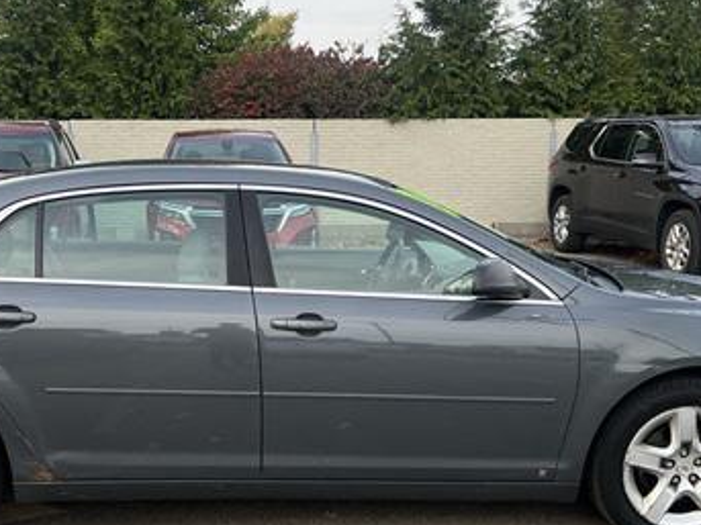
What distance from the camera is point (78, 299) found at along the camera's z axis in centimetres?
396

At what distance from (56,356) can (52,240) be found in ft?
1.57

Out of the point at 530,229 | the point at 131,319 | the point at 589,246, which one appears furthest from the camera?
the point at 530,229

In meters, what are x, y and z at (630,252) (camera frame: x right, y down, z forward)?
(3.78, -0.12, 14.79)

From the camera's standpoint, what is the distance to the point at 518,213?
1803cm

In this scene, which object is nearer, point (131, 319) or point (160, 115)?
point (131, 319)

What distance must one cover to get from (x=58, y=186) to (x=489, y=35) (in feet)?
49.1

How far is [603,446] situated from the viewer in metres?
4.18

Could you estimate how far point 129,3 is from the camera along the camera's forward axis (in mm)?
21806

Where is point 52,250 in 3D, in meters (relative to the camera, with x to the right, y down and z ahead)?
(-1.16, -0.05, 4.06)

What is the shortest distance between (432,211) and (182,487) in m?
1.47

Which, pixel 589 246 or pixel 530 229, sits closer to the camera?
pixel 589 246

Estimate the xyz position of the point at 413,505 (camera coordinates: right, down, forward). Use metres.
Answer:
(0.28, 1.08, 4.65)

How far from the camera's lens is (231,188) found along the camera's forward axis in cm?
419

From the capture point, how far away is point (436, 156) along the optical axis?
17920 millimetres

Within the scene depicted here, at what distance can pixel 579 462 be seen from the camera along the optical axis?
164 inches

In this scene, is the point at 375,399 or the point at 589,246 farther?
the point at 589,246

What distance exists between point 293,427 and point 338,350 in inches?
13.6

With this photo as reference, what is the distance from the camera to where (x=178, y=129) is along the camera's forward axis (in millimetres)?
18107

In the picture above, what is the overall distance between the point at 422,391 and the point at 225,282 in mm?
858

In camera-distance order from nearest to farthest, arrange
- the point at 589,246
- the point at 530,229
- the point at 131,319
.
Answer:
the point at 131,319 < the point at 589,246 < the point at 530,229

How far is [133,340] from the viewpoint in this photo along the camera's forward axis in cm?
393

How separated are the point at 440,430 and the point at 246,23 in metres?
30.7
